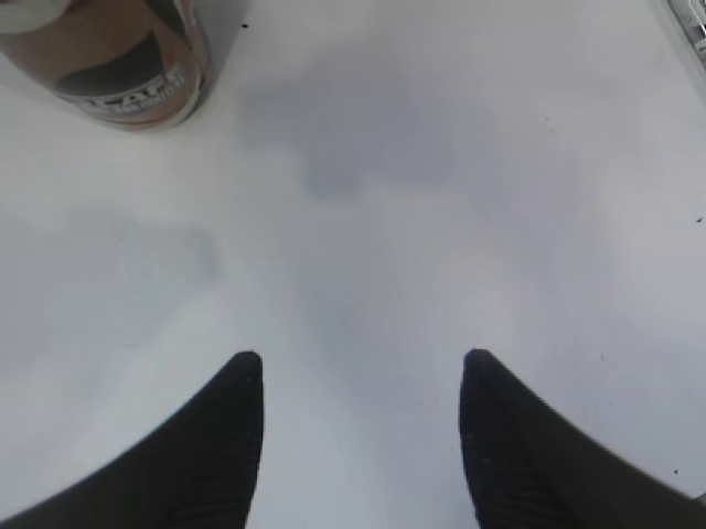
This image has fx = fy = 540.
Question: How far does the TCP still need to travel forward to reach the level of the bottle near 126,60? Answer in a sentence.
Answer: In the gripper's forward direction, the gap from the tips to the bottle near 126,60 measures 5.6 centimetres.

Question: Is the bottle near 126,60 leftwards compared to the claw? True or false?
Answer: true

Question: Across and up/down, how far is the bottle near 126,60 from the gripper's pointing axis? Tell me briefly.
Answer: Move 6.5 centimetres left and 6.7 centimetres up.

